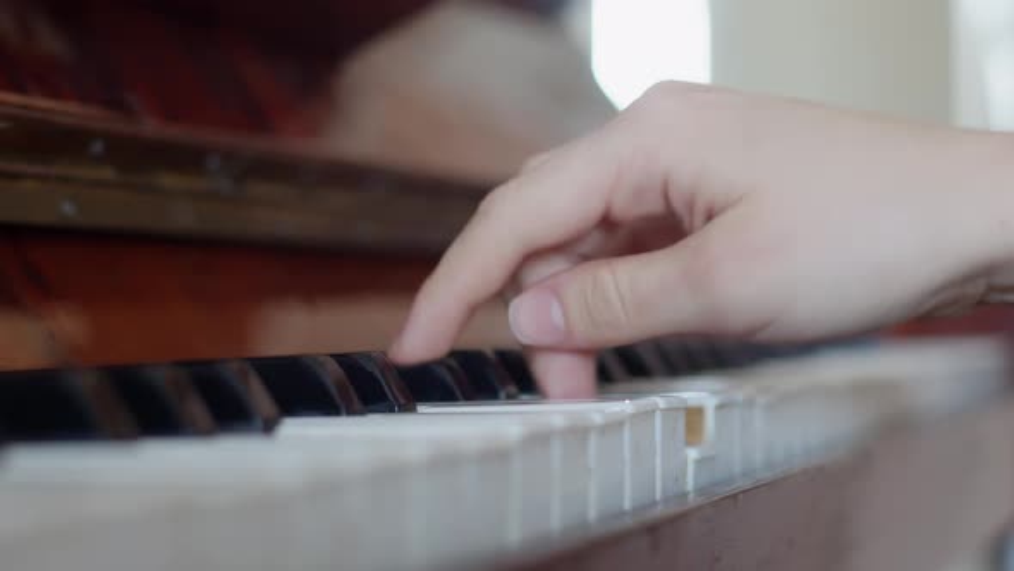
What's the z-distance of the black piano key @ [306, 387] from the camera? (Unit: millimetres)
Approximately 517 mm.
